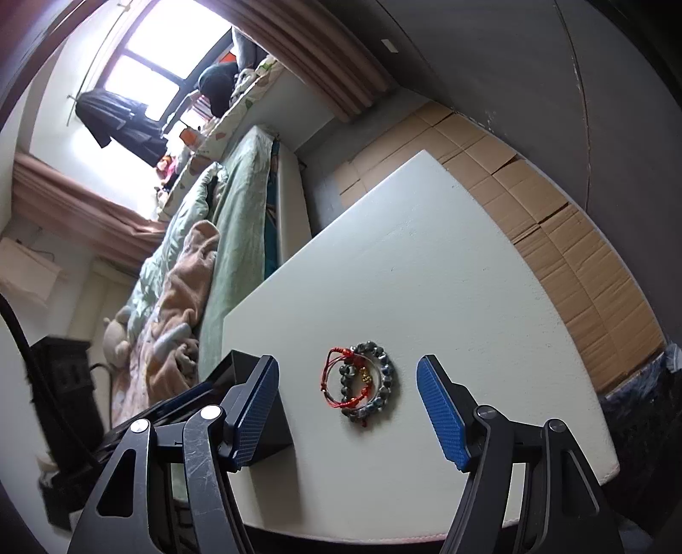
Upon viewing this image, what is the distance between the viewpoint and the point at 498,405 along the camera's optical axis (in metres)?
0.139

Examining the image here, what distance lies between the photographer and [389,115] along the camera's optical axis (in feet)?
3.915

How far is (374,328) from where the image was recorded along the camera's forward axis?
0.767ft

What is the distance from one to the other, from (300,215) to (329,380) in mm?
897

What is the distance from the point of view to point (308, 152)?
159.7cm

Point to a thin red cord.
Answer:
(336,376)

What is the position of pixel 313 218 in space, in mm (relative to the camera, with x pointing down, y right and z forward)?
(-365, -152, 1243)

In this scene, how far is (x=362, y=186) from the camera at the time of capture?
3.580 feet

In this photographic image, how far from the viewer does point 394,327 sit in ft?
0.722

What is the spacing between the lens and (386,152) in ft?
3.533

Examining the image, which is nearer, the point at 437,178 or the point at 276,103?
the point at 437,178

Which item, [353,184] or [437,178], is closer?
[437,178]

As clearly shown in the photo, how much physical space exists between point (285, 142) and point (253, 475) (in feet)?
5.842

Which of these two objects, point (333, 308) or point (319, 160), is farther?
point (319, 160)

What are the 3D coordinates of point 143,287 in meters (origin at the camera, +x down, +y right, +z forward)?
(-0.030, -1.121, 1.149)

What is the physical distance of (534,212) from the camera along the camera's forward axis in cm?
54.8

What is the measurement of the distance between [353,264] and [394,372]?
0.128 meters

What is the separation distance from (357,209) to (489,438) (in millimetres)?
293
